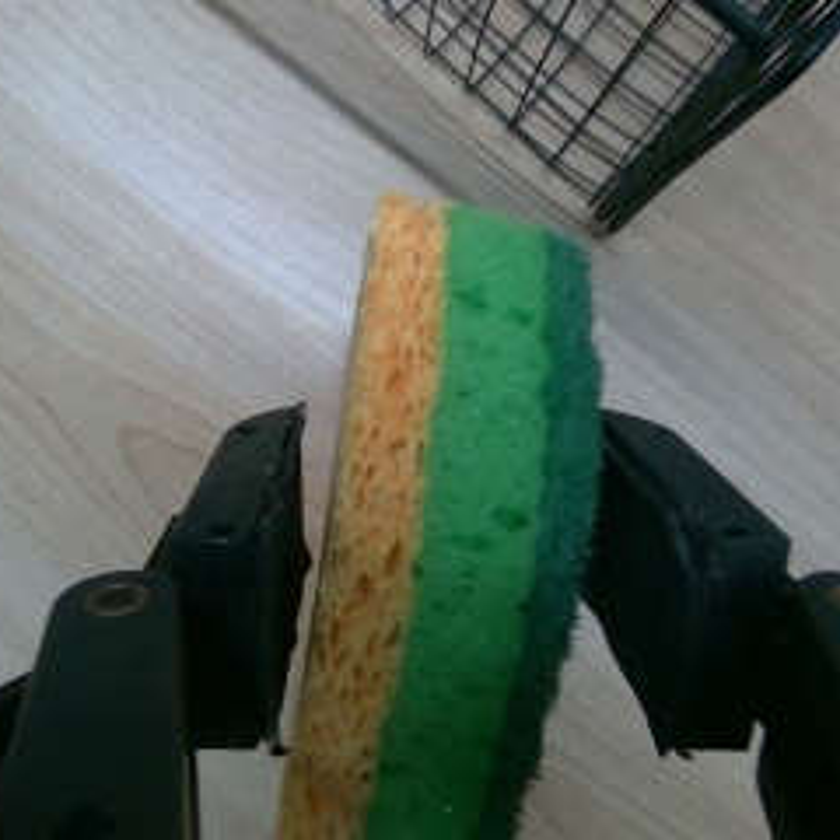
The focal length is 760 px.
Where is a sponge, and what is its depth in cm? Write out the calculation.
Location: (467, 463)
Endpoints: (329, 515), (581, 554)
Apparent span = sqrt((581 - 329)**2 + (554 - 515)**2) = 255 px
Real span ~ 2.6 cm
Depth = focal length * real span / apparent span = 760 * 2.6 / 255 = 7.7 cm
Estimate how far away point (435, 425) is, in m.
0.078
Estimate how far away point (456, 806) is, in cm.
7.9
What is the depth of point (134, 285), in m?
0.179
